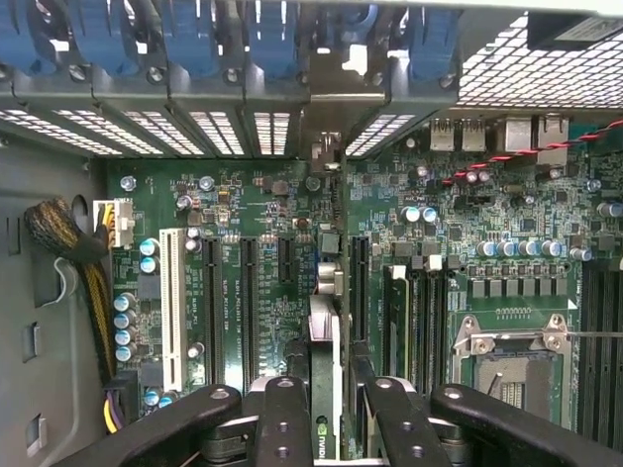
what depth is the surface at 470,438 at
A rough figure will do. Reply in plain English.
The camera sees the surface at 470,438 at a depth of 94 mm.
What distance separates the motherboard at 511,223 from the surface at 116,66? A rough figure will do. Reply in plain English.
The 3D distance between the motherboard at 511,223 and the surface at 116,66 comes to 219 mm.
Checking: how far is the motherboard at 511,223 from my camera right now? A rough figure will do. Reply in plain English.
The motherboard at 511,223 appears at a camera distance of 232 mm.
Depth of the surface at 307,107 from the viewer? A rough figure will do. Reply in plain English.
The distance between the camera and the surface at 307,107 comes out to 119 mm.
